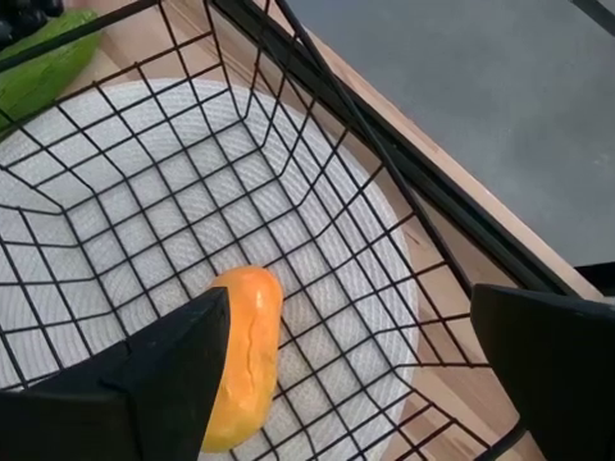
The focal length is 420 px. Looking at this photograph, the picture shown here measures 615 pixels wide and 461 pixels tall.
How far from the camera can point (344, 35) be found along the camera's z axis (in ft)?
4.486

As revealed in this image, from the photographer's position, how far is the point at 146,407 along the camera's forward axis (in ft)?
0.207

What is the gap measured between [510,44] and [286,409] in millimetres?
1517

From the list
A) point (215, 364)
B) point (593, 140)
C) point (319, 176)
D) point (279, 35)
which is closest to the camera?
point (215, 364)

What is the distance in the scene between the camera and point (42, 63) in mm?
322

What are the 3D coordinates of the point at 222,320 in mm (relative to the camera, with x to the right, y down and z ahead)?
(-20, 21, 98)

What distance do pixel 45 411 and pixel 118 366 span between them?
0.070ft

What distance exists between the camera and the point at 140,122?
1.137ft

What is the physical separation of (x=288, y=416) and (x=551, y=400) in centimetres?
25.5

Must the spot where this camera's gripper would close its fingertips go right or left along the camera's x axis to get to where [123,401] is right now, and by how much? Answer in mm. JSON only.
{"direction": "left", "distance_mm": 37}

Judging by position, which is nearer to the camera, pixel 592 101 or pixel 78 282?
pixel 78 282

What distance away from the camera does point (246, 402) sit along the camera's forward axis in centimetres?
24.8

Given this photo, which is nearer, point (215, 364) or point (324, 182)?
point (215, 364)

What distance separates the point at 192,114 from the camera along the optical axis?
1.150 ft

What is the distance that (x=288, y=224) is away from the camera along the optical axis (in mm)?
333

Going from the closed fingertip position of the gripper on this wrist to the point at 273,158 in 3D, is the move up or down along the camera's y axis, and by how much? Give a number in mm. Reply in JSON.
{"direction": "up", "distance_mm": 79}

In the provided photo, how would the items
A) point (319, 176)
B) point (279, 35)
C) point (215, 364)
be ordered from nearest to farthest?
1. point (215, 364)
2. point (319, 176)
3. point (279, 35)

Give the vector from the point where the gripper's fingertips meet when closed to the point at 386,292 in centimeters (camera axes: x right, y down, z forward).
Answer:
(5.0, 3.0, 21.6)

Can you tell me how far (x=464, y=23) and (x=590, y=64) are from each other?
1.492 ft

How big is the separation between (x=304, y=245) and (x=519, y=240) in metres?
0.174

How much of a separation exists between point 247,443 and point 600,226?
1385 millimetres

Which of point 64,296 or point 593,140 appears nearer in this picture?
point 64,296

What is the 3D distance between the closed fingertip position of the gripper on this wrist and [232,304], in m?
0.171

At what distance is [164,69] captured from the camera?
36.1 centimetres

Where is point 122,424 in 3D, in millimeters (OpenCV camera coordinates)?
(-26, 27, 57)

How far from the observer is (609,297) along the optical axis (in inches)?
13.65

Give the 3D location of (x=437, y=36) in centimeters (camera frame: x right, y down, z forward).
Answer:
(43.9, -65.5, 138.9)
